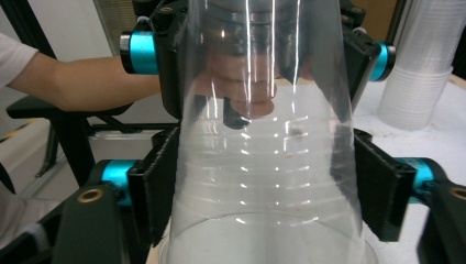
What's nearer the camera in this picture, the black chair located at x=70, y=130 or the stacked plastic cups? stacked plastic cups
